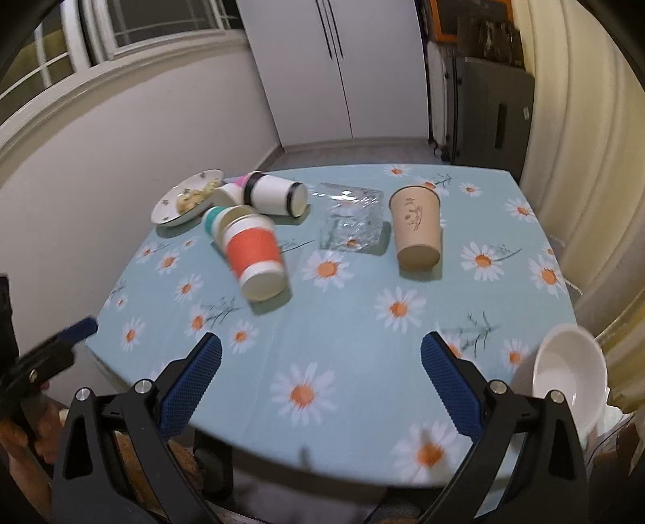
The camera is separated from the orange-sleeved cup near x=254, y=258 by 27 centimetres.
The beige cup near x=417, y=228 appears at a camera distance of 25 centimetres.
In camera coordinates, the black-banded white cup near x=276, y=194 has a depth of 36 centimetres.
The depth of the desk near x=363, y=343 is 24 centimetres.
